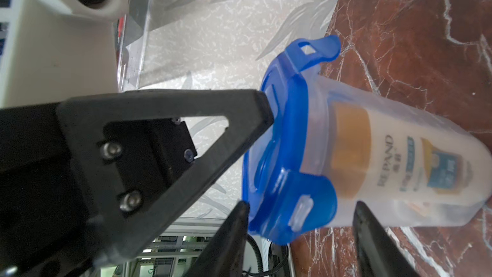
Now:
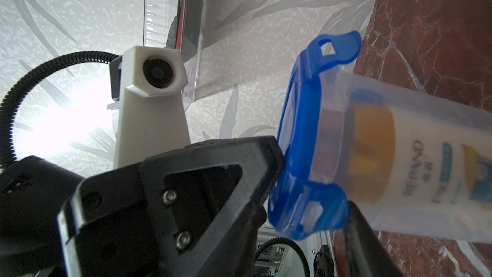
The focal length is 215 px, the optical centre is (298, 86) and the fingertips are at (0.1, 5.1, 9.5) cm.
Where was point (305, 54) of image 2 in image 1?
[284, 52]
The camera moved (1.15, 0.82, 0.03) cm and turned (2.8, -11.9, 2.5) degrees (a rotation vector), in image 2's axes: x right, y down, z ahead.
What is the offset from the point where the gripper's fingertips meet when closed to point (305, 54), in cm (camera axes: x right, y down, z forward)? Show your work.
In image 1: (284, 52)
Lens distortion: small
Corrected for the turn = (284, 52) rotated by (-2.8, 11.9, -2.5) degrees = (328, 62)
Disparity in x = 328 − 305 = 23 px
Pixels from centre = 328 − 298 = 30 px
Depth = (focal length × move right − pixels from centre × move ahead) / disparity = (215 × 1.15 − 30 × 0.03) / 23 = (247.25 − 0.9) / 23 = 246.35 / 23 = 10.7 cm
Right of the camera = (x − centre x) × depth / focal length = (305 − 298) × 10.7 / 215 = 0.3 cm
Down from the camera = (y − centre y) × depth / focal length = (54 − 86) × 10.7 / 215 = -1.6 cm
From the fingertips = (right, down, depth) − fingertips = (0.3, -1.6, 10.7) − (0.1, 5.1, 9.5) = (0.2, -6.7, 1.2) cm
Is that point where the fingertips would close? no
